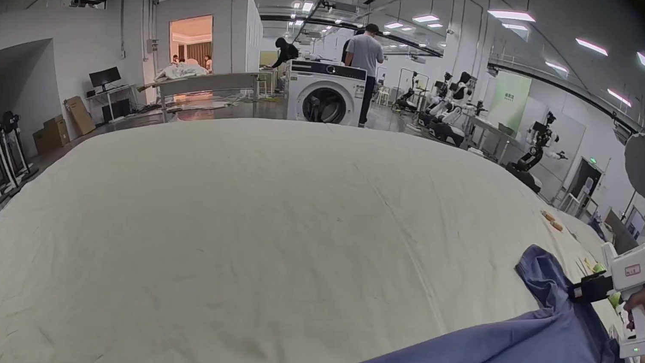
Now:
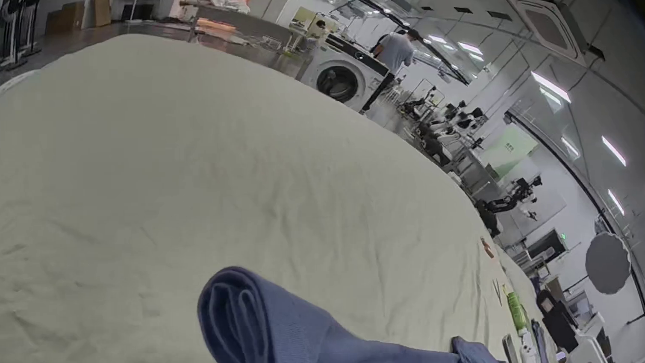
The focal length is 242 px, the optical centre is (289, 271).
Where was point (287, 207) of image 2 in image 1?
[276, 321]
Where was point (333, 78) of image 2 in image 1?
[319, 104]
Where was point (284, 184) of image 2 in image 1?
[265, 280]
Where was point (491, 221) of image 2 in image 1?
[529, 181]
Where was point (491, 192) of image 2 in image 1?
[514, 150]
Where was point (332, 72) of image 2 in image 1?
[314, 98]
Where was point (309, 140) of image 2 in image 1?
[297, 186]
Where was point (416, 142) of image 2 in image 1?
[424, 133]
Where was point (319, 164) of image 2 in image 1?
[319, 217]
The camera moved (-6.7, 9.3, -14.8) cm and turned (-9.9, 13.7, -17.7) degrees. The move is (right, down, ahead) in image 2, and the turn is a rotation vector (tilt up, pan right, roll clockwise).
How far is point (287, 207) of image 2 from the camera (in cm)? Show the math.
Same point in image 1: (276, 321)
Lens distortion: small
Without the rotation = (276, 321) rotated by (9.9, -13.7, 17.7) degrees = (209, 265)
Disparity in x = 209 − 287 = -78 px
Pixels from centre = 209 − 289 = -80 px
Depth = (focal length × move right − pixels from centre × move ahead) ÷ disparity = (242 × (-6.7) − (-80) × (-14.8)) ÷ (-78) = (-1621.4 − 1184) ÷ (-78) = -2805.4 ÷ (-78) = 36.0 cm
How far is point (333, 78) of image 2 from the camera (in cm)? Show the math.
Same point in image 1: (319, 104)
Lens distortion: too large to triangulate
Depth by eye ≈ 159.5 cm
